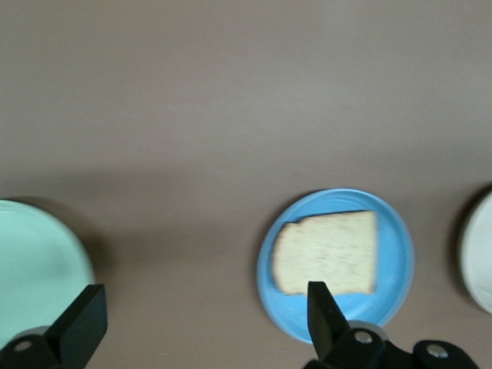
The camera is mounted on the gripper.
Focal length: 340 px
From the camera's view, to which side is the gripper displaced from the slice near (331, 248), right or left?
Left.
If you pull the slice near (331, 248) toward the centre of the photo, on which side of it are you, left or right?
Left.
